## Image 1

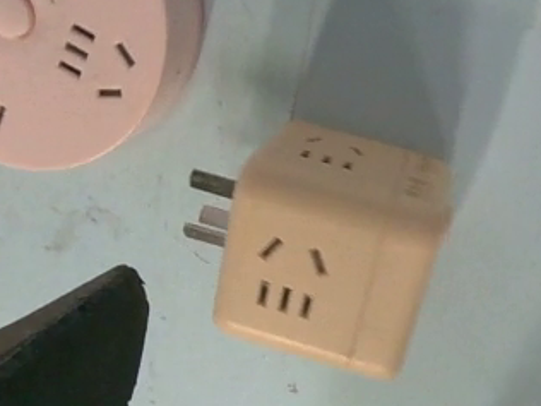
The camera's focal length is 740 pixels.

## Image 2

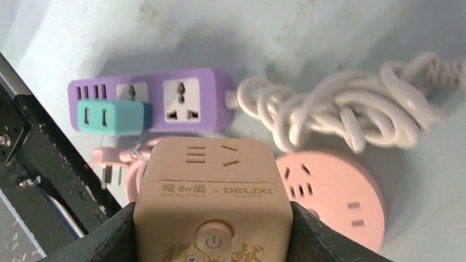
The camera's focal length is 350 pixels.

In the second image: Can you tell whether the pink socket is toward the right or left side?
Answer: Right
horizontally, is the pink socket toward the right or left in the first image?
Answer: Left
